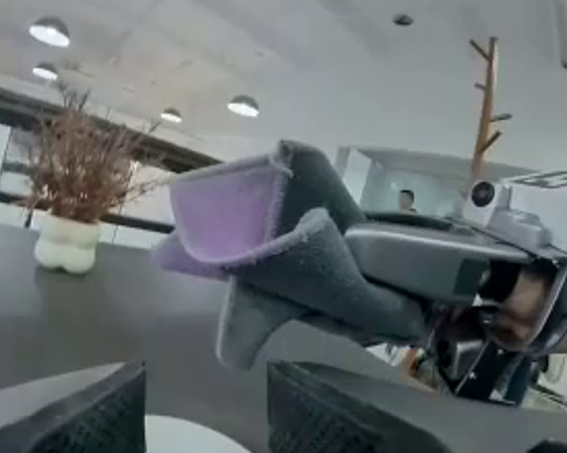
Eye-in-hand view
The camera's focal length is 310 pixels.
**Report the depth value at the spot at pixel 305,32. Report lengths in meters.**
4.21 m.

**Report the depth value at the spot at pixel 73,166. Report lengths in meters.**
0.36 m.

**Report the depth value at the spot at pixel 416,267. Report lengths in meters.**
0.15 m.

